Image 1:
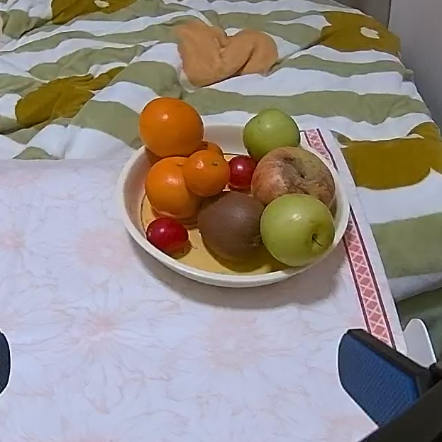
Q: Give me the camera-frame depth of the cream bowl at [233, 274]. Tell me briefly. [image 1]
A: 42.5 centimetres.
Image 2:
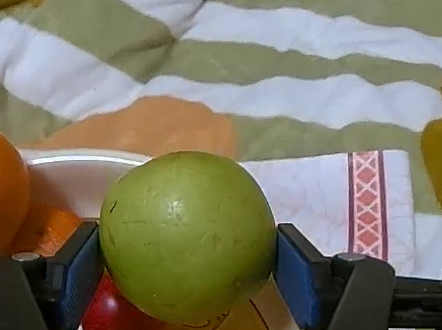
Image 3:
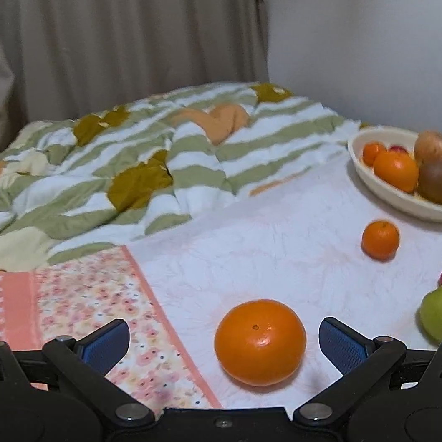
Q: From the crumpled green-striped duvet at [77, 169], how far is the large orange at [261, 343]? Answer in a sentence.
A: I get 77.5 centimetres.
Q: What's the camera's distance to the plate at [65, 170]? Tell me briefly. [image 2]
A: Approximately 20.9 centimetres.
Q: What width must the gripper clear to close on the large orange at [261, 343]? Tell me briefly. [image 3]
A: About 5.9 centimetres.
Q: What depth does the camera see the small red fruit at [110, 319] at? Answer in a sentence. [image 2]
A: Its depth is about 17.3 centimetres.
